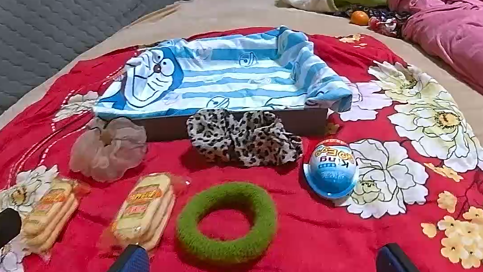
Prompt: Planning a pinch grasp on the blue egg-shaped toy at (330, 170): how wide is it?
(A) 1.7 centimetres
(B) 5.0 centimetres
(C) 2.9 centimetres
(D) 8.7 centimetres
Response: B

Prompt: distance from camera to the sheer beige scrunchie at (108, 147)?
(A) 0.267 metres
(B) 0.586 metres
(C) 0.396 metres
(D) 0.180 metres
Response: A

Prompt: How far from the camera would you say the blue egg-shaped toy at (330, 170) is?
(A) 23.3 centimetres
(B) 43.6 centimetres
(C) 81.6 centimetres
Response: A

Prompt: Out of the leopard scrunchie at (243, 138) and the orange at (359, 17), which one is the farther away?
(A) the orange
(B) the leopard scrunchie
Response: A

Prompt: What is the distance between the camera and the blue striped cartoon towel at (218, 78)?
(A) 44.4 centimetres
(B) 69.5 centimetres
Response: A

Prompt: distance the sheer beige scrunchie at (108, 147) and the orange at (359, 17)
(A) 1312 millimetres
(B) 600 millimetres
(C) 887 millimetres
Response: C

